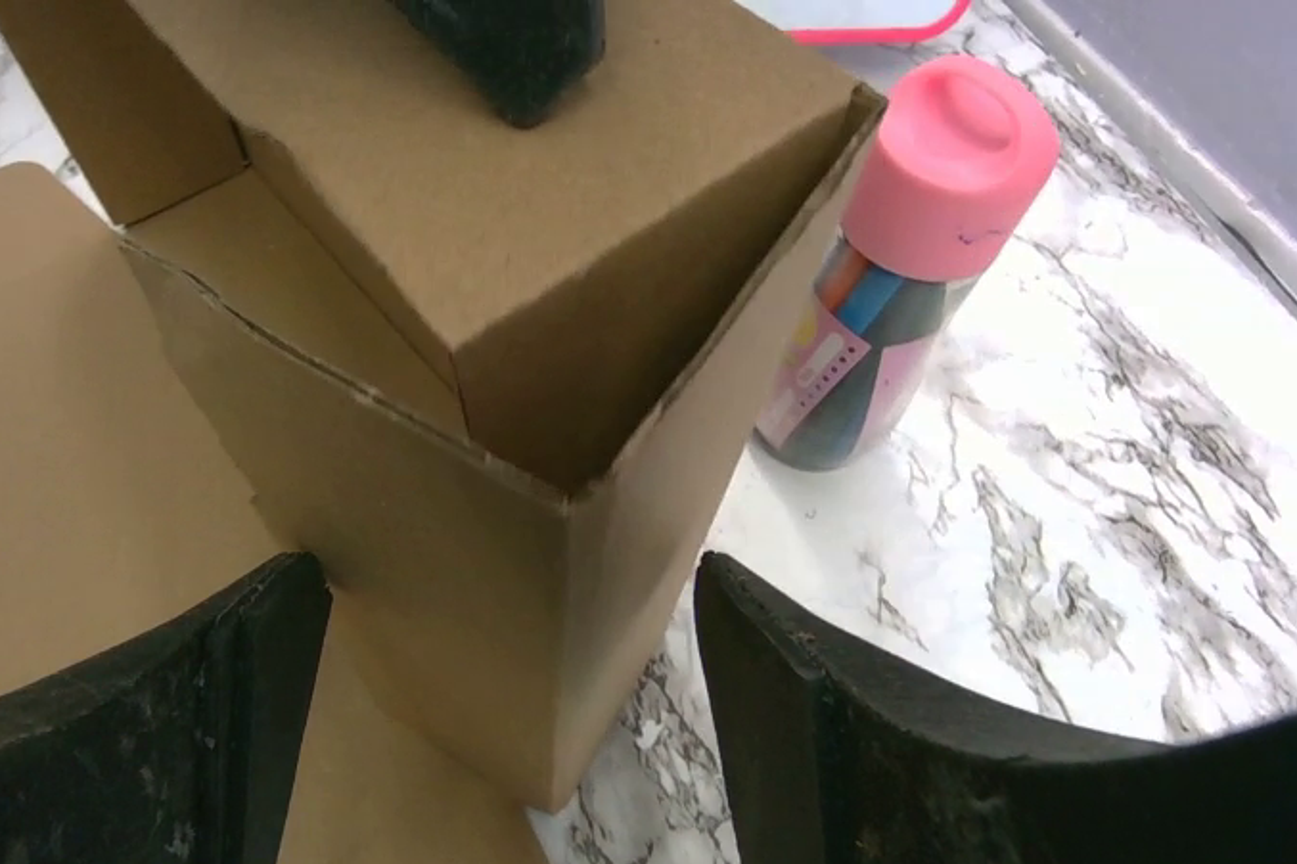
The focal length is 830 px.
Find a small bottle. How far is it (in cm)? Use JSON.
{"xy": [962, 154], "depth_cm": 18.2}
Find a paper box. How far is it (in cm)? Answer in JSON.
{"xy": [481, 276], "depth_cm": 8.1}
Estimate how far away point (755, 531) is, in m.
0.271
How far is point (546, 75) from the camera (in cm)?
8.7
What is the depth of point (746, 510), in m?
0.275
